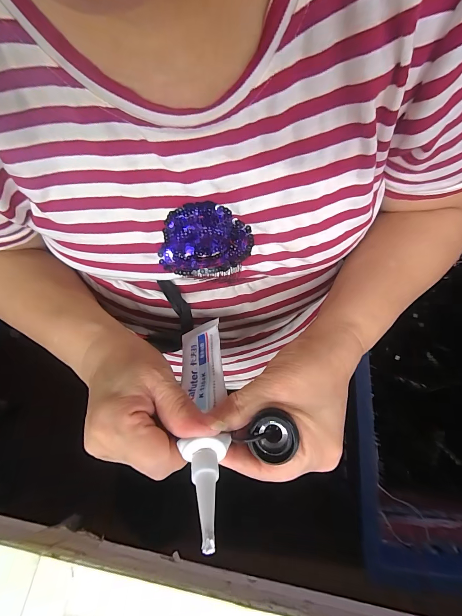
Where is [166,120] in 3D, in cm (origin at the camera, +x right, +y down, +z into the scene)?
(-3.8, -11.1, 16.8)

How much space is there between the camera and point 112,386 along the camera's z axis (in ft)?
0.558

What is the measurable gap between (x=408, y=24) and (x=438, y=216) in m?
0.159

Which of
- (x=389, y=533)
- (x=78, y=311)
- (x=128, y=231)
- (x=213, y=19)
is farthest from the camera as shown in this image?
(x=389, y=533)

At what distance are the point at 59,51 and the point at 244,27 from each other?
95mm

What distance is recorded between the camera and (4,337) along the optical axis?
0.788 metres

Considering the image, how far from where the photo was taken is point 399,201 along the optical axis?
0.236m

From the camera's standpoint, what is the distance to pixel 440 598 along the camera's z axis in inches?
13.66

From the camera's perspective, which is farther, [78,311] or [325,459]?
[78,311]

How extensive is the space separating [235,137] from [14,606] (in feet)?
1.031

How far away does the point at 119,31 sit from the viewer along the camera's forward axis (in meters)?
0.141

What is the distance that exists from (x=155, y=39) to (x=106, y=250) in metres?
0.133

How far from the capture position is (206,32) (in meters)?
0.140

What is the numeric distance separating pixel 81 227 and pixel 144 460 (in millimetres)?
166

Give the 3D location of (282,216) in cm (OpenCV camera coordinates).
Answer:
(3.5, -6.3, 19.4)

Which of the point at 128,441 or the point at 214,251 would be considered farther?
the point at 214,251

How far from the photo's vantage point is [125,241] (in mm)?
217

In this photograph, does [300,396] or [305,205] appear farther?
[305,205]

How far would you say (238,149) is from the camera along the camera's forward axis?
181 millimetres

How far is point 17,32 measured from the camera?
142 millimetres

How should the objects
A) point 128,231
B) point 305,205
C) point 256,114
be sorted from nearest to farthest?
point 256,114 < point 305,205 < point 128,231

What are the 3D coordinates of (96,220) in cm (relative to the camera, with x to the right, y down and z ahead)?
(-9.8, -6.4, 20.7)

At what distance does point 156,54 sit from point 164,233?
10.2 cm
